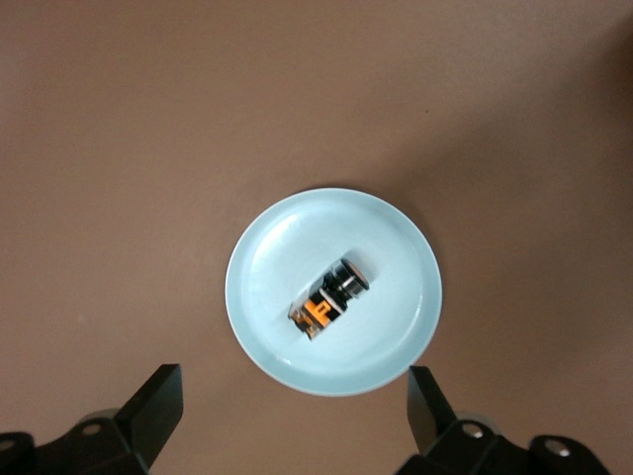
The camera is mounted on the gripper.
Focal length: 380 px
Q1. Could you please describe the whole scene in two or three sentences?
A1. A light blue round plate sits on a plain brown surface, with a small black and orange device that looks like a switch lying on it. Two black gripper fingers reach in from the bottom corners of the view. A soft shadow darkens the right side of the surface.

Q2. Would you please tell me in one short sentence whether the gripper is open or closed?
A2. The gripper is open.

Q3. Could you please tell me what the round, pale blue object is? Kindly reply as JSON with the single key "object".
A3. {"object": "plate"}

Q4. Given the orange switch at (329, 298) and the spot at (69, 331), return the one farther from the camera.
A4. Probably the spot at (69, 331).

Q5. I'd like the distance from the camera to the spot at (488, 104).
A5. Estimated at 0.308 m.

